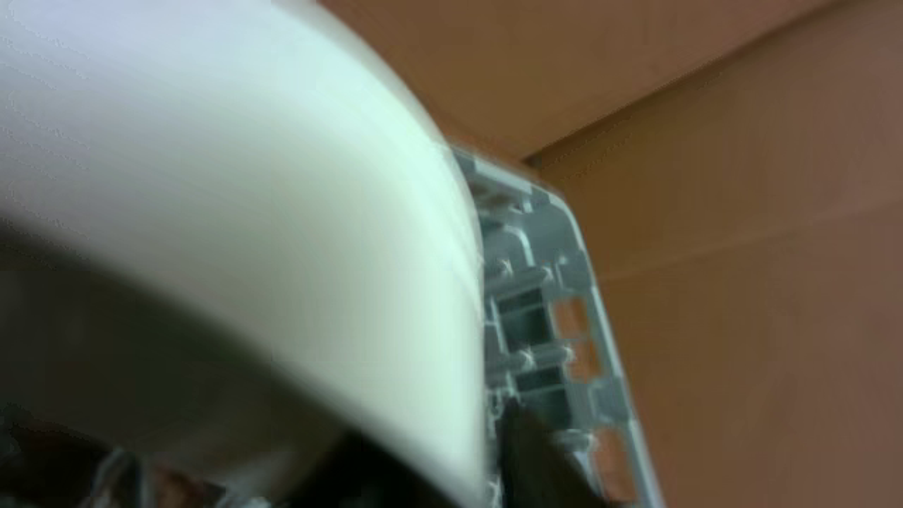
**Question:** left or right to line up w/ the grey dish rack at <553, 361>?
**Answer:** Right.

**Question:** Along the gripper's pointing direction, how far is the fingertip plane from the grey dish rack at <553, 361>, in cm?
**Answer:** 18.0 centimeters.

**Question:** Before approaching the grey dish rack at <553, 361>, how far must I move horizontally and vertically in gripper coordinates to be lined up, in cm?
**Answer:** Right by 7.1 centimeters, then down by 12.5 centimeters.

